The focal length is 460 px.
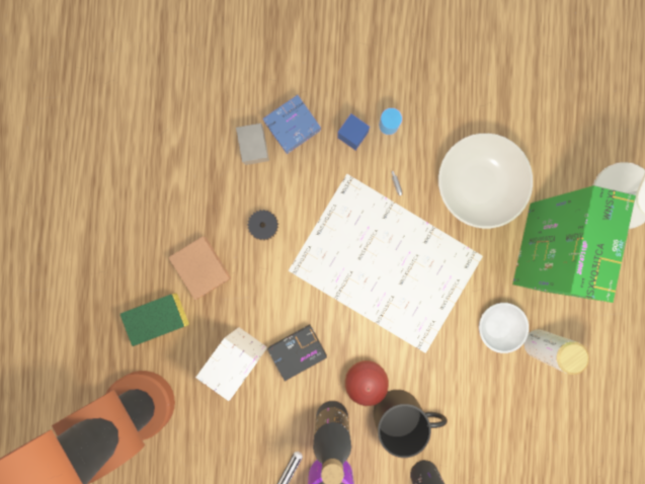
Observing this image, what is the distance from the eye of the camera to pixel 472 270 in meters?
0.853

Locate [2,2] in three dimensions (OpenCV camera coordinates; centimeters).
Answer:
(-58.1, -43.6, 88.8)

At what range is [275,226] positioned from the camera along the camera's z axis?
848 millimetres

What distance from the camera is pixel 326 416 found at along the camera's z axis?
0.767 meters

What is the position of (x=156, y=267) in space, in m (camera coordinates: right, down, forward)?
(-0.302, 0.048, 0.865)

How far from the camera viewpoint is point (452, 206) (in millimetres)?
832

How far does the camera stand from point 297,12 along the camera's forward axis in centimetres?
87.7

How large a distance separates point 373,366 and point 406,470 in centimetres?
22.2

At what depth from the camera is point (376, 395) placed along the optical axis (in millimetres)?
781

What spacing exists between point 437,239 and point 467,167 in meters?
0.145

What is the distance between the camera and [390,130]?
83.3 centimetres

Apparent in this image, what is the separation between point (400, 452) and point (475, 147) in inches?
21.82

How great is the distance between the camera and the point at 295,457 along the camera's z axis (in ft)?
2.726

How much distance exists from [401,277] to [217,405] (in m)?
0.411

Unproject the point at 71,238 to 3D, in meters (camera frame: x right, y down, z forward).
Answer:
(-0.455, -0.006, 0.870)

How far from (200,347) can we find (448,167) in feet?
1.834

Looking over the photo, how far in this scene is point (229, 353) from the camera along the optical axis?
2.417ft
